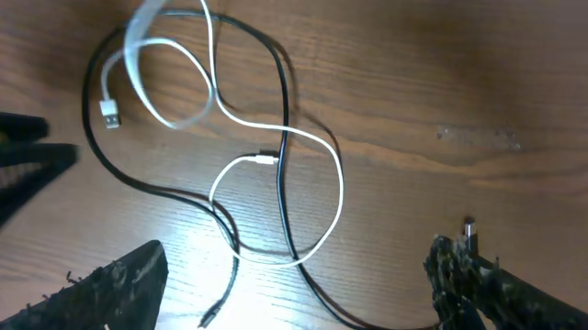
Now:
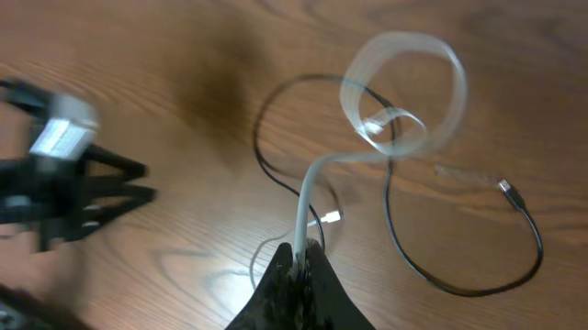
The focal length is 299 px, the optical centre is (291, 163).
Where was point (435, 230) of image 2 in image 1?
[443, 215]
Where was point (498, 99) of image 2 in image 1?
[518, 17]
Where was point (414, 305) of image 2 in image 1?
[422, 312]
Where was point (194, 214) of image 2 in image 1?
[91, 246]
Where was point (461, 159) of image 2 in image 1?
[472, 112]
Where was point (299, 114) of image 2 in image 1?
[230, 68]
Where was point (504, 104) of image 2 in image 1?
[527, 25]
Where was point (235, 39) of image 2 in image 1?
out of view
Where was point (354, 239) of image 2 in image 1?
[336, 244]
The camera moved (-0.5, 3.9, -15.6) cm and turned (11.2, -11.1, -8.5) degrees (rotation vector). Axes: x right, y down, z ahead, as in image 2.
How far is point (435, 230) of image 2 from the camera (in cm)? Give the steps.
Same point in image 1: (443, 215)
Lens distortion: small
Corrected for the turn = (443, 215) rotated by (-11.2, 11.1, 8.5) degrees = (523, 322)
Shift in y = 322 - 230 = 92 px
Pixels from centre = 322 - 163 = 159 px
Depth = (focal length × move down - pixels from centre × move ahead) / shift = (299 × 3.9 - 159 × (-15.6)) / 92 = (1166.1 - (-2480.4)) / 92 = 3646.5 / 92 = 39.6 cm
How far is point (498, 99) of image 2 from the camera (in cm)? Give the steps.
Same point in image 1: (518, 17)
Lens distortion: small
Corrected for the turn = (518, 17) rotated by (-11.2, 11.1, 8.5) degrees = (623, 106)
Shift in x = 623 - 498 = 125 px
Pixels from centre = 623 - 291 = 332 px
Depth = (focal length × move right - pixels from centre × move ahead) / shift = (299 × (-0.5) - 332 × (-15.6)) / 125 = (-149.5 - (-5179.2)) / 125 = 5029.7 / 125 = 40.2 cm
